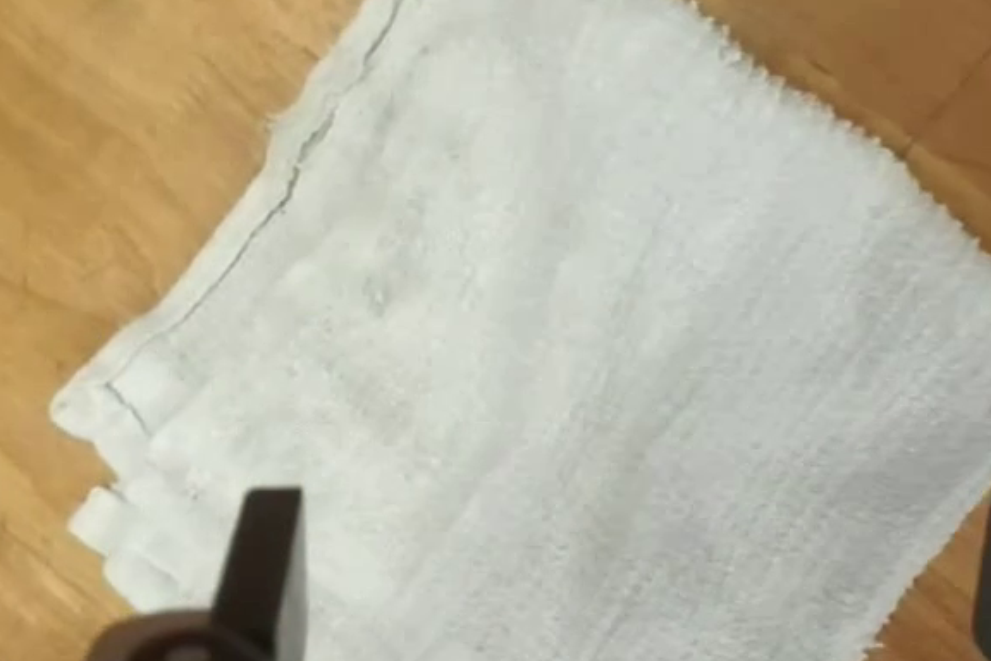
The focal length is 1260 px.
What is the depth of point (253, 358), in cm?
33.2
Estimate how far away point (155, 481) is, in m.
0.34
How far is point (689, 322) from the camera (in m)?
0.30
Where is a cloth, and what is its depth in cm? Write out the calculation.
Pixel: (584, 315)
Opposite edges: (251, 186), (871, 642)
Size in pixels = √((871 - 251)² + (642 - 186)²) = 770 px
Physical size ≈ 19.1 cm
Depth = focal length × physical size / size in pixels = 1260 × 19.1 / 770 = 31.3 cm
